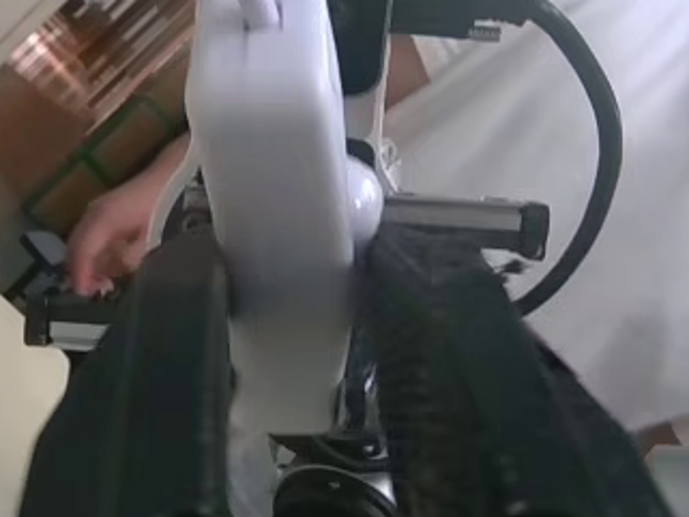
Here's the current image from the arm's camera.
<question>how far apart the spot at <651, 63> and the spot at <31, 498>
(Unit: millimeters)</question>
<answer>798 millimetres.</answer>
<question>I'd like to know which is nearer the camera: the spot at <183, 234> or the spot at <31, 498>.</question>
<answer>The spot at <31, 498>.</answer>
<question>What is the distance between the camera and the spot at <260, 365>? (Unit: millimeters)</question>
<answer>103 millimetres.</answer>
